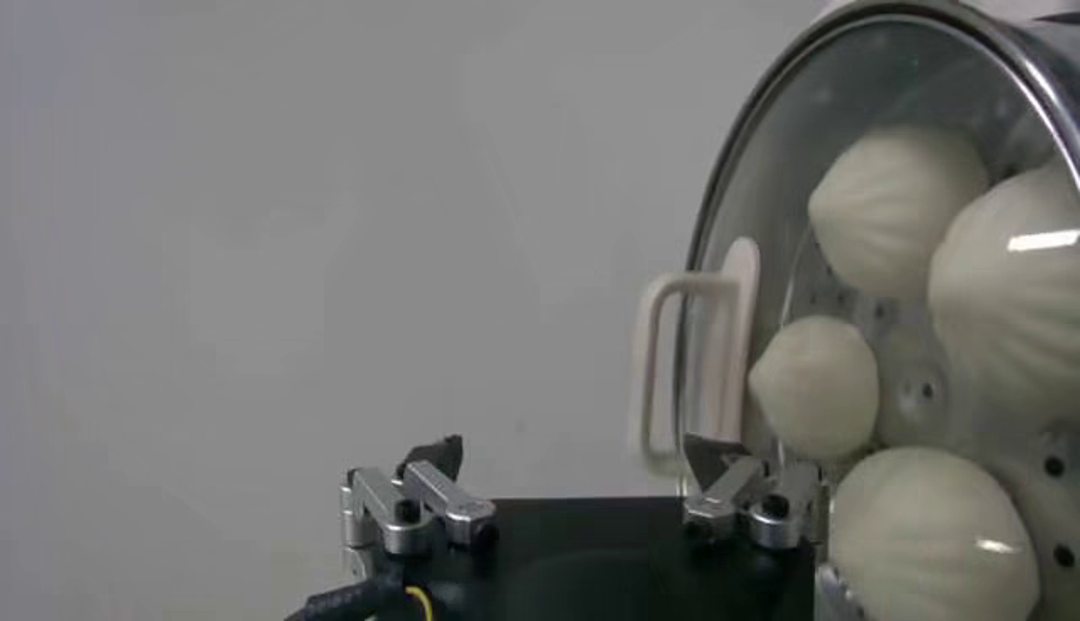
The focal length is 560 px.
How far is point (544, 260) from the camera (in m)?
0.528
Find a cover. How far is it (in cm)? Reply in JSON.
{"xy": [878, 100], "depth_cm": 24.7}
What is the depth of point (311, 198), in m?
0.521
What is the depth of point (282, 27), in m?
0.522
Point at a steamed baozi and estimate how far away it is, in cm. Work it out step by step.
Pixel: (895, 203)
Endpoints: (843, 282), (936, 130)
Size in the image = √((936 − 843)² + (282 − 130)²) = 178 px
Physical size ≈ 7.3 cm
Distance from the camera = focal length × physical size ÷ size in the image = 560 × 7.3 ÷ 178 = 23.0 cm
